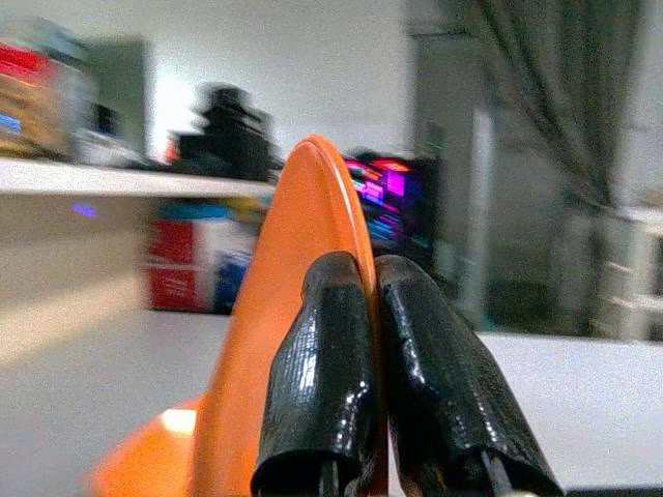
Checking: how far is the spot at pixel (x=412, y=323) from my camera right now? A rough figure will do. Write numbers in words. Seven centimetres
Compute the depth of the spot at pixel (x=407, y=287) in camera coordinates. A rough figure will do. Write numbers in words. Eight centimetres
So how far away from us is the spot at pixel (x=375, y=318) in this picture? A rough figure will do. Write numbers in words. Eight centimetres
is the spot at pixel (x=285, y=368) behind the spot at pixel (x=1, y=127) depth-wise No
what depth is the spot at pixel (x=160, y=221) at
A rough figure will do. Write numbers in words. Ninety-seven centimetres
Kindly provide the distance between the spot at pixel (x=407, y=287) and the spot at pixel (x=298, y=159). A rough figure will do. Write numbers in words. Ten centimetres
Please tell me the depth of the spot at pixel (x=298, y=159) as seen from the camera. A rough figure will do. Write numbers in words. Sixteen centimetres
